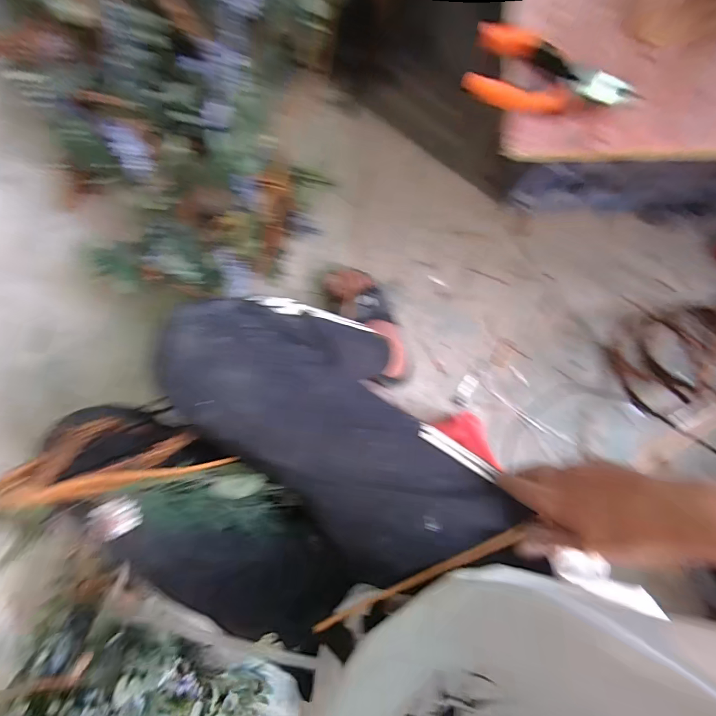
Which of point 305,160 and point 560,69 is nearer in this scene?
point 560,69

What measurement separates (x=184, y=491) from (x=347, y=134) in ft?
2.649

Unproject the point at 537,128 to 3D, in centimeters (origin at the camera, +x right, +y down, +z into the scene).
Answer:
(17.7, -22.7, 36.0)

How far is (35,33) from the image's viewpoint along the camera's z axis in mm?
576

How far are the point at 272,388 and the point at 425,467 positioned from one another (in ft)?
0.544

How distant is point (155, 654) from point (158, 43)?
1.075m

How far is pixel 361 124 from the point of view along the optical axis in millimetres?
816

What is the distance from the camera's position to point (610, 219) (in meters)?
0.782

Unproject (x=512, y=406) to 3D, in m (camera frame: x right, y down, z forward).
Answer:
(0.334, 0.106, 0.790)

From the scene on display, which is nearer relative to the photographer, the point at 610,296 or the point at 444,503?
the point at 444,503

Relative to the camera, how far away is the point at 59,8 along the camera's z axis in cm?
47.2

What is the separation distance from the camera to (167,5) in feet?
1.779

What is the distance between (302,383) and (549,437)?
67.4cm

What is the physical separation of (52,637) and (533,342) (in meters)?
1.222

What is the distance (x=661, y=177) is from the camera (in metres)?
0.735

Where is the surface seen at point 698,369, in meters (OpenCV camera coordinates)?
(0.614, 0.020, 0.658)

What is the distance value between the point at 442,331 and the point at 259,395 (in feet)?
1.870

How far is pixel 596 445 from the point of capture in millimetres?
795

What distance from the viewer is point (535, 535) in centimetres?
35.2

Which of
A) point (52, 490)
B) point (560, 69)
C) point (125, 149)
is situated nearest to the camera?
point (52, 490)

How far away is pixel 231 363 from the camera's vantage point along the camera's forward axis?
0.320 meters

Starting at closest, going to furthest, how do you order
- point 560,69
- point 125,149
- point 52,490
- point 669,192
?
point 52,490, point 560,69, point 125,149, point 669,192

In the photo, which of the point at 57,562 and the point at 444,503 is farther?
the point at 57,562
